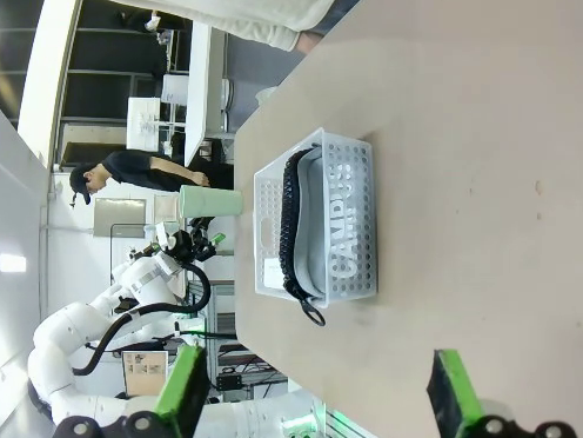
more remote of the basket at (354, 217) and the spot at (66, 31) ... the spot at (66, 31)
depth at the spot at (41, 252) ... 14.1ft
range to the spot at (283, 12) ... 2.2ft
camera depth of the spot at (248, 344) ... 3.4ft
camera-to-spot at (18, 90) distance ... 13.6ft
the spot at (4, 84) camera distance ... 13.4ft
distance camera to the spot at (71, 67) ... 14.2ft
